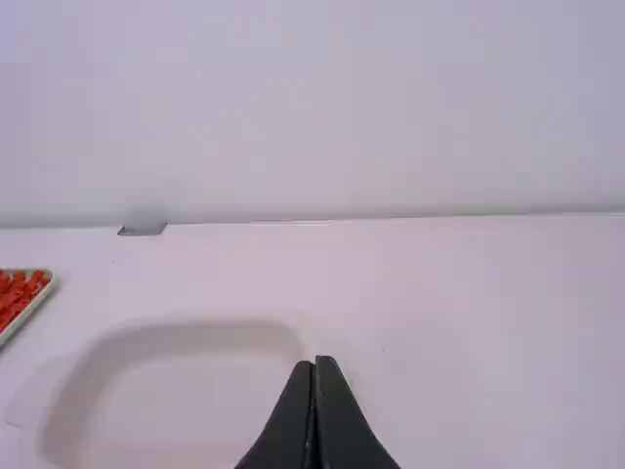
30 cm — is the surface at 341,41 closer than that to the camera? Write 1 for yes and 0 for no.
0
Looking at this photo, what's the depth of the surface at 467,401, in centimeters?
About 30.9 cm.
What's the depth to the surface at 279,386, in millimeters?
It's 322 mm away.
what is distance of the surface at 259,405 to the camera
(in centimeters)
Somewhere near 30.6 cm.
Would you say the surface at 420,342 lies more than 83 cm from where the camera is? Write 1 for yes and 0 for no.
0
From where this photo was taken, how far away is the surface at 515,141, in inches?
Depth: 21.7 in.
